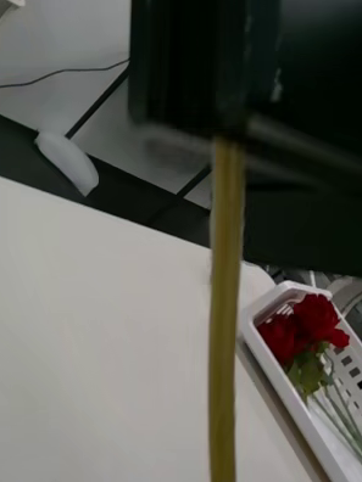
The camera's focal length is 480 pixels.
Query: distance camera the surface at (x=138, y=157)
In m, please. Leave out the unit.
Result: 2.911
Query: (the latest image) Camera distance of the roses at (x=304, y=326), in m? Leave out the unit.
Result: 0.770
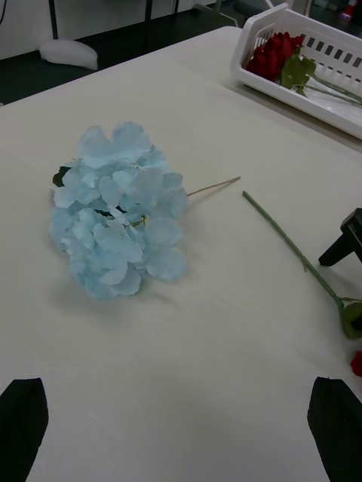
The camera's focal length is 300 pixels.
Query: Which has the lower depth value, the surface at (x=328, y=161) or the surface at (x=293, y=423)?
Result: surface at (x=293, y=423)
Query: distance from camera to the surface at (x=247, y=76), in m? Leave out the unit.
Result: 0.624
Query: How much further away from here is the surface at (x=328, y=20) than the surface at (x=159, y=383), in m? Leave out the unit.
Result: 3.681
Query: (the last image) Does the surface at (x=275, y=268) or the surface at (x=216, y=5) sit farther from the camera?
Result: surface at (x=216, y=5)
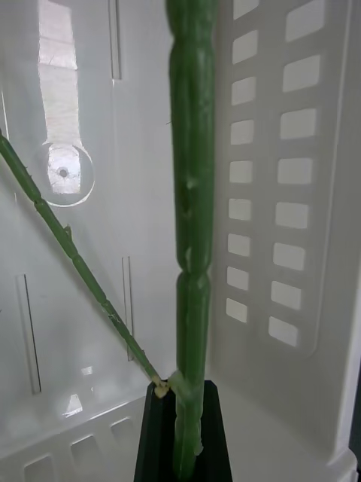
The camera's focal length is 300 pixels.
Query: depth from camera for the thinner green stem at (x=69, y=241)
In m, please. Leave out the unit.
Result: 0.163
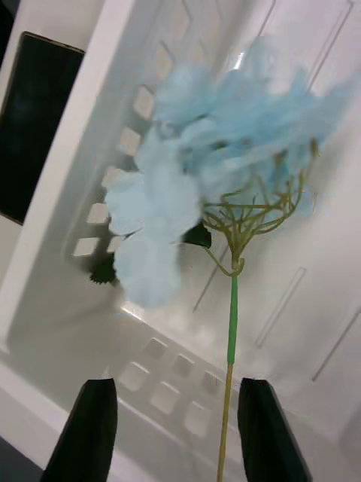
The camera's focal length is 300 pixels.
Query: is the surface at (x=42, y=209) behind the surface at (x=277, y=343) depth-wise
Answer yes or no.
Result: No.
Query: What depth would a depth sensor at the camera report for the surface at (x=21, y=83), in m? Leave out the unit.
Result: 0.274
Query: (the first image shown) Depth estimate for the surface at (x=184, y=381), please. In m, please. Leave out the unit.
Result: 0.570
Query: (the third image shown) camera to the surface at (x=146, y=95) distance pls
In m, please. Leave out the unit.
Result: 0.175
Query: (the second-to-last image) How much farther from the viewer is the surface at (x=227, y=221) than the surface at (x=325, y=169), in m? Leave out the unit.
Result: 0.060
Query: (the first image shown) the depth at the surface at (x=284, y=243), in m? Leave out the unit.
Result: 0.114
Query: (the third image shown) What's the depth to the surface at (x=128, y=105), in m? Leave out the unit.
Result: 0.170
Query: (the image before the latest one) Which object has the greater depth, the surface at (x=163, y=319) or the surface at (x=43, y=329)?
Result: surface at (x=163, y=319)
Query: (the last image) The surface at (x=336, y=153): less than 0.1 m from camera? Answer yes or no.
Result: No.
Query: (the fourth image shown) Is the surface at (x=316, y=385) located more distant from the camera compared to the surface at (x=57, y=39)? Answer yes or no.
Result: No.
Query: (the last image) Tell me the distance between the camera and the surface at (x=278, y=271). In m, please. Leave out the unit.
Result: 0.229
